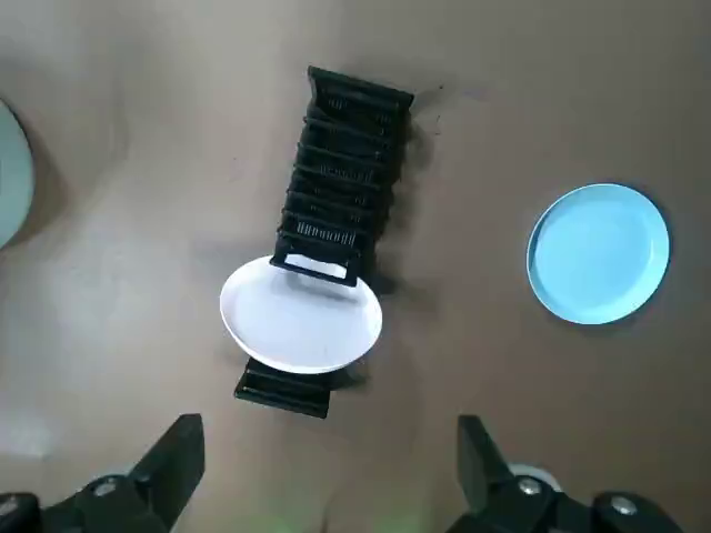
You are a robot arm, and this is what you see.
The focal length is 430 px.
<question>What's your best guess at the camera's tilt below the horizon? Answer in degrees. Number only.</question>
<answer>80</answer>
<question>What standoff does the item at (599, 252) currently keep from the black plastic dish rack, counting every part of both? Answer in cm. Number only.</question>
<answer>18.8</answer>
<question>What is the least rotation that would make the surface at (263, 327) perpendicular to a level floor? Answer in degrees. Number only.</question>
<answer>16</answer>
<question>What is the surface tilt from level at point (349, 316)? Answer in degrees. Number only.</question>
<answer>68</answer>
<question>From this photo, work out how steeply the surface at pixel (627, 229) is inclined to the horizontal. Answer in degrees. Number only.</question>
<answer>1</answer>
